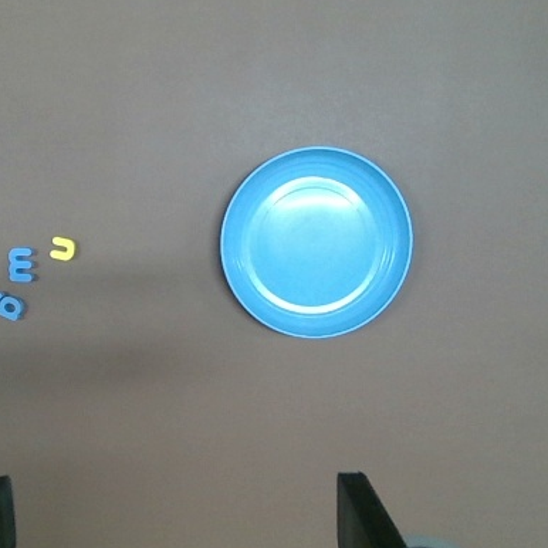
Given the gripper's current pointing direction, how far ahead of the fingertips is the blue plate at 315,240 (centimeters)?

42.3 cm forward.

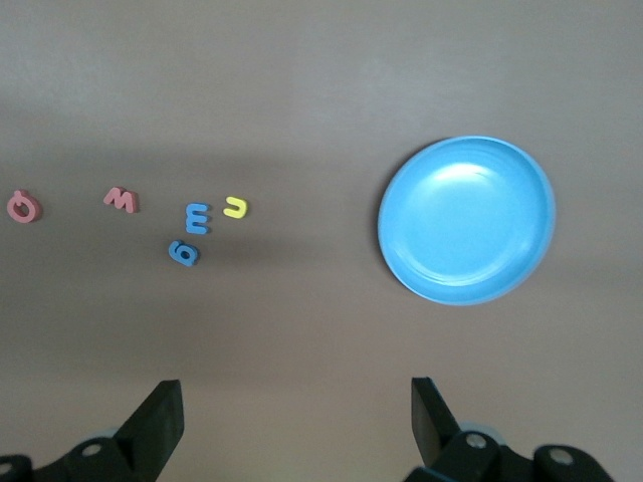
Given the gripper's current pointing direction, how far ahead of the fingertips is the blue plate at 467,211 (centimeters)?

29.9 cm forward.

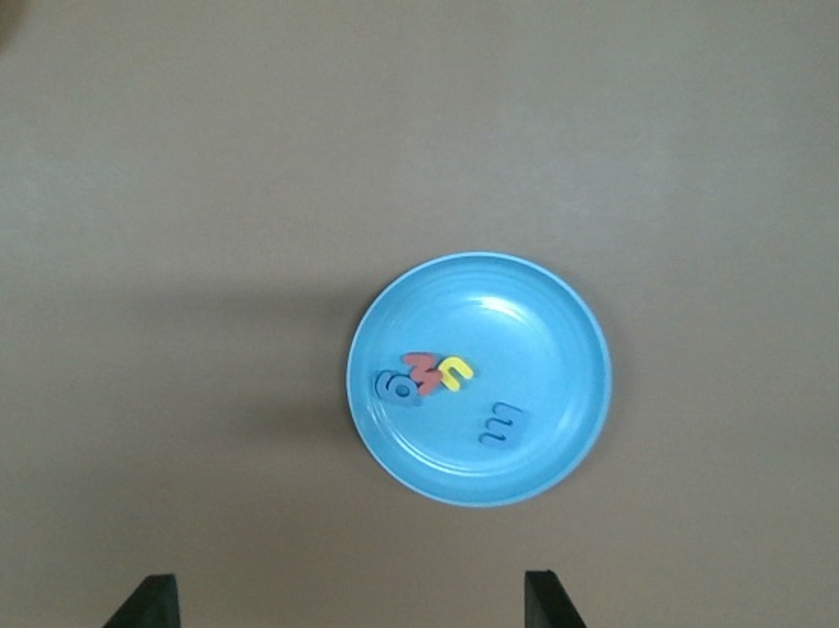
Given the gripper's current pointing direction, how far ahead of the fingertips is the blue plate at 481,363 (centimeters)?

29.9 cm forward.

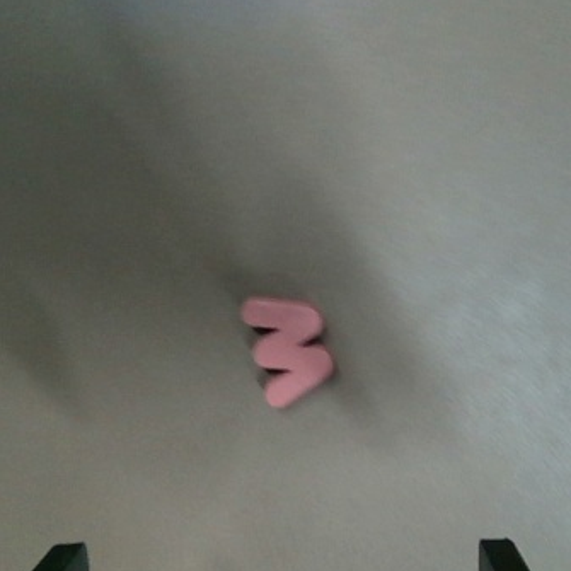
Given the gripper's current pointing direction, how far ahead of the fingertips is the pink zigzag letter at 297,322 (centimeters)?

5.2 cm forward.

